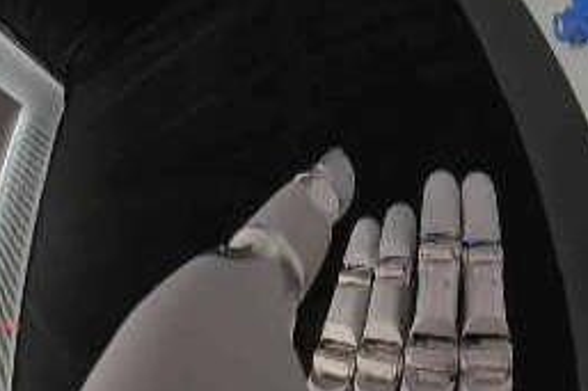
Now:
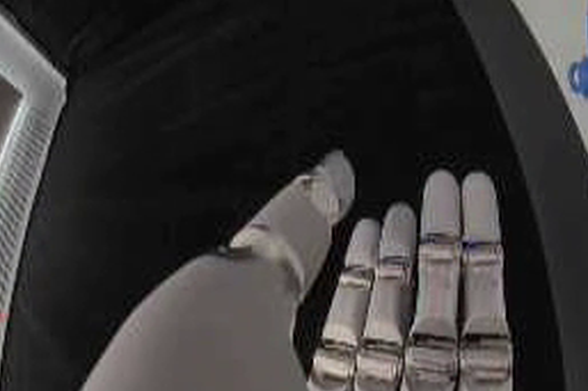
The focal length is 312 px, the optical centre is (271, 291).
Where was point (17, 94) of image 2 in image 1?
[16, 105]
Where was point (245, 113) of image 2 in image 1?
[244, 103]
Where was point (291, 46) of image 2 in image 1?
[286, 34]
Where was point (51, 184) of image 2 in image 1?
[54, 190]
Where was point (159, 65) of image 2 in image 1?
[155, 64]
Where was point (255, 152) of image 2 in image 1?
[255, 140]
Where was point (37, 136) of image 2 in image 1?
[38, 144]
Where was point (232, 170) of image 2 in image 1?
[233, 160]
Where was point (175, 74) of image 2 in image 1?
[172, 71]
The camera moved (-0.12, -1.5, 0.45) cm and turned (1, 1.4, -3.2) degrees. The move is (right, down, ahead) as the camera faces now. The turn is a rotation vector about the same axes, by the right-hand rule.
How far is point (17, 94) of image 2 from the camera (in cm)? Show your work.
Match in image 1: (16, 105)
Lens distortion: too large to triangulate
Depth: about 117.8 cm
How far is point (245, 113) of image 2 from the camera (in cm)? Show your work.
Match in image 1: (244, 103)
Lens distortion: too large to triangulate
Depth: about 82.6 cm
